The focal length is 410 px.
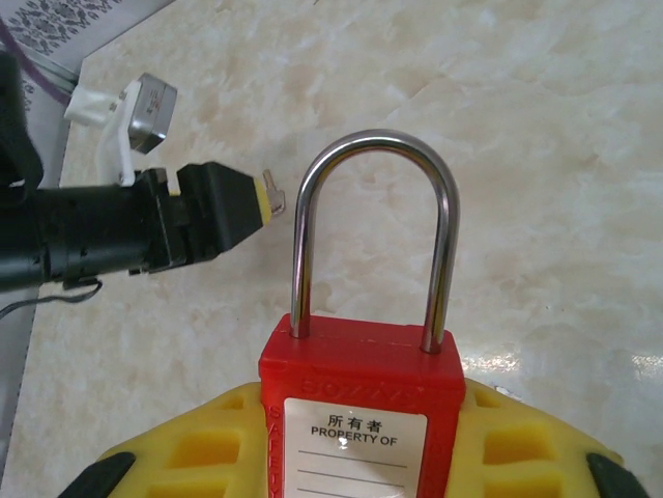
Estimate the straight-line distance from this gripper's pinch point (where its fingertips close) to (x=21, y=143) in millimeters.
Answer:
201

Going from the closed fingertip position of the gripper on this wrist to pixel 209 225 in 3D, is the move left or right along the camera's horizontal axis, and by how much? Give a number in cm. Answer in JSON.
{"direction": "left", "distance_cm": 7.9}

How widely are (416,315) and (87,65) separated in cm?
71.8

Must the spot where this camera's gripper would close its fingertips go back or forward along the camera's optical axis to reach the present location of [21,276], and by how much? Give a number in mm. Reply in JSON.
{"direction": "forward", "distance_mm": 117}

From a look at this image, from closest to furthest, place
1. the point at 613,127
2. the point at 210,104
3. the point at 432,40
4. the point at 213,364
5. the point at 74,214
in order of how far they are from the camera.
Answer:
the point at 74,214 → the point at 613,127 → the point at 432,40 → the point at 213,364 → the point at 210,104

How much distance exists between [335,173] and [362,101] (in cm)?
6.8

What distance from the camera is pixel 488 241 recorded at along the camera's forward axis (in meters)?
0.276

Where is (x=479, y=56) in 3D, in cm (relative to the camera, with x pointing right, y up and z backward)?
(11.2, 14.9, -30.6)

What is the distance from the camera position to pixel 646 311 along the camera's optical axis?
223 millimetres

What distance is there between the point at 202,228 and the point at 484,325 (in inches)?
7.60

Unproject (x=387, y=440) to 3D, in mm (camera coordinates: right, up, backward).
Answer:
(11, -36, -78)

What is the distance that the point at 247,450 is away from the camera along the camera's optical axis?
6.5cm

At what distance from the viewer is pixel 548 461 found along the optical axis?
0.061m

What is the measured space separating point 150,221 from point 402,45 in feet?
0.827

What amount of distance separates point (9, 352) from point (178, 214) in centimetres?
61.0

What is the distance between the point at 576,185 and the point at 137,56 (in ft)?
2.010

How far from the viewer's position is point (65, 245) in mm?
221

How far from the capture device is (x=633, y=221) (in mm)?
234

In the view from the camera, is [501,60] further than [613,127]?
Yes

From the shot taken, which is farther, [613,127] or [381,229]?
[381,229]

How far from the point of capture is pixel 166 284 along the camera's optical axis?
0.453m

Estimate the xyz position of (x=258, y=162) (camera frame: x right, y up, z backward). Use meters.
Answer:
(-0.074, 0.092, -0.412)

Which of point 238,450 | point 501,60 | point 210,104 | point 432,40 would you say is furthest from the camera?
point 210,104

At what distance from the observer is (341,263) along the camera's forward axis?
0.336 m

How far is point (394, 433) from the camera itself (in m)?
0.077

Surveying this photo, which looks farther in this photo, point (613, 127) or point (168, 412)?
point (168, 412)

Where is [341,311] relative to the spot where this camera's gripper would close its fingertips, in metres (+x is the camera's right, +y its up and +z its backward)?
(0.007, -0.011, -0.234)
